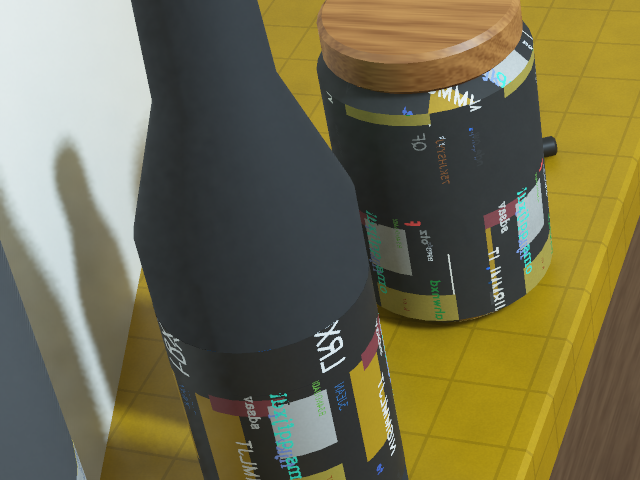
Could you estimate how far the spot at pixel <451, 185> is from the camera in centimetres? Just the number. 54.7
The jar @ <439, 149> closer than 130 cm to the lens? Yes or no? Yes.
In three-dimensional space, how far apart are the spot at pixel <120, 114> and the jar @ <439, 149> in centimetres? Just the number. 15.7
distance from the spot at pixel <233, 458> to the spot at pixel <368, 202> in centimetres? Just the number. 14.2
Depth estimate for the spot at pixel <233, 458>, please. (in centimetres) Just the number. 44.9
